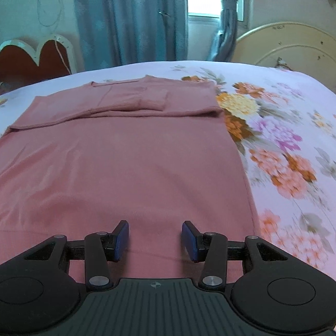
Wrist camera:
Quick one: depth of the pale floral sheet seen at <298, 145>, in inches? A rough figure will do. 11 inches.
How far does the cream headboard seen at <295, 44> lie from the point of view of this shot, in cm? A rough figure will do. 109 centimetres.
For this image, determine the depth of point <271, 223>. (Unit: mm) 188 millimetres.
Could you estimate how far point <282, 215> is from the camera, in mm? 193 millimetres.
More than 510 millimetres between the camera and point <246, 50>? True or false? True.
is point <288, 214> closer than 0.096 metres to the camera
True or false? False.
